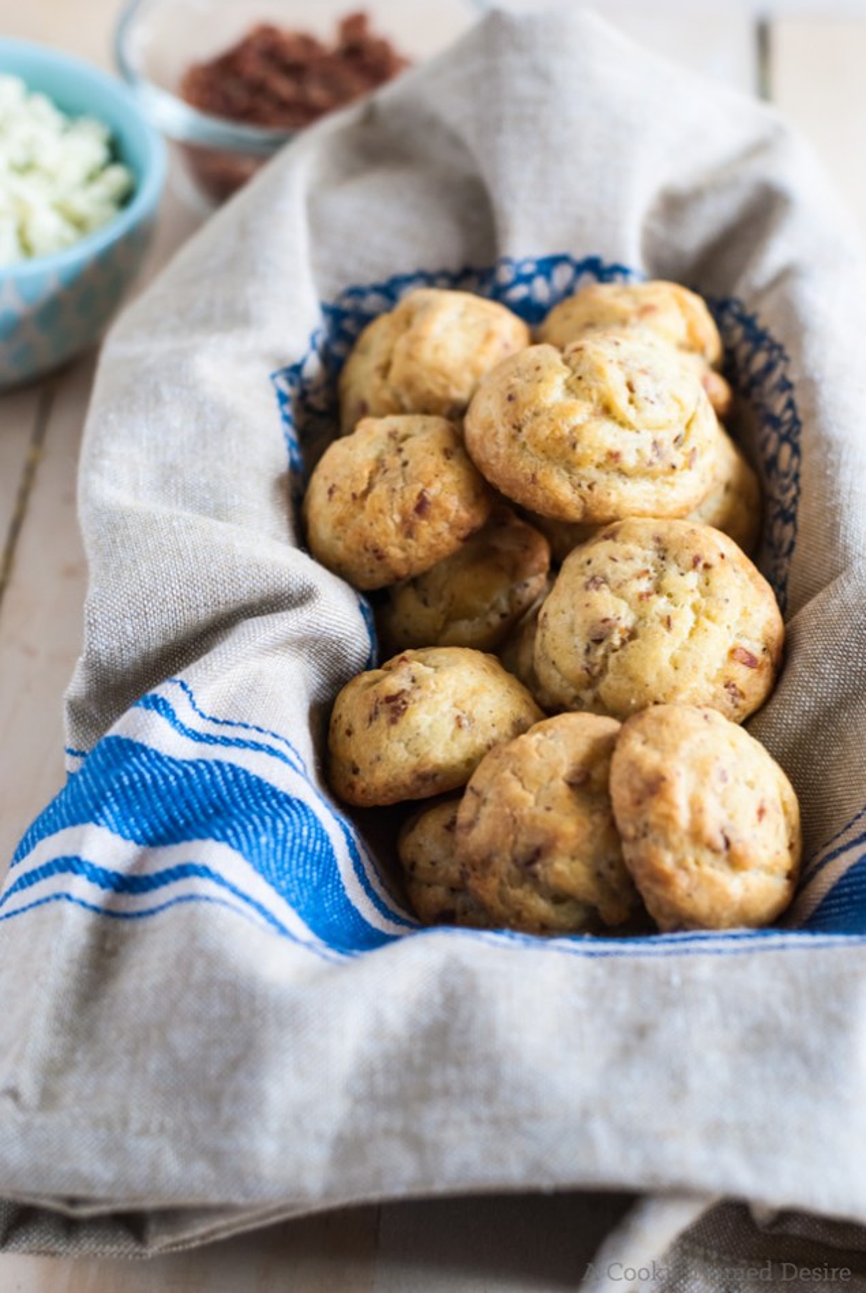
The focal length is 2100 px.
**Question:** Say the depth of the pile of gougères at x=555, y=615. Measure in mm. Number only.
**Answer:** 474

